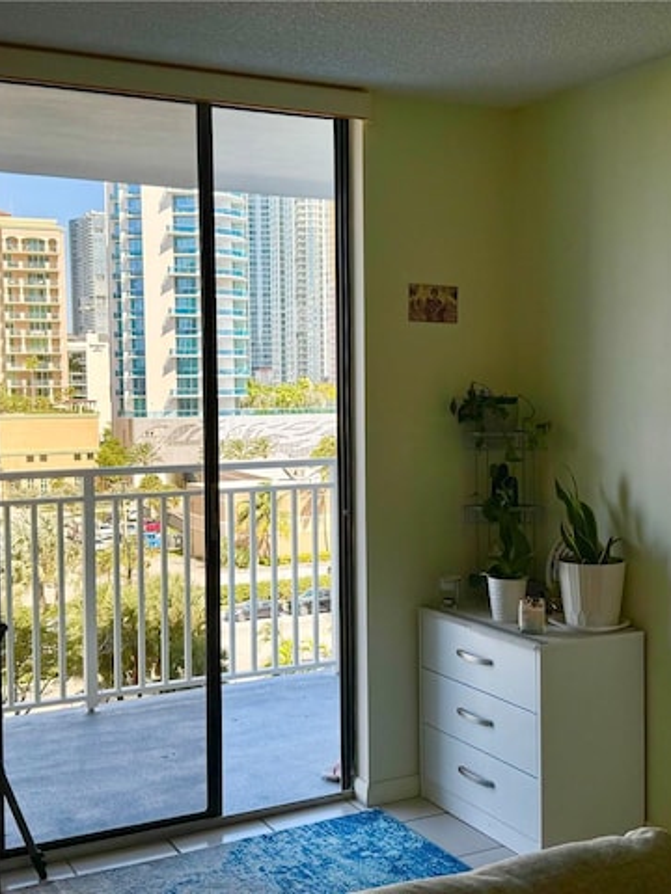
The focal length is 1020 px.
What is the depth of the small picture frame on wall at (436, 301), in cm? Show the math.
Edge pixels: (407, 303), (458, 303)
Real size: about 18.5 cm
Size in pixels = 458 - 407 = 51 px
Distance from the camera = focal length * real size / size in pixels = 1020 * 18.5 / 51 = 370.0 cm
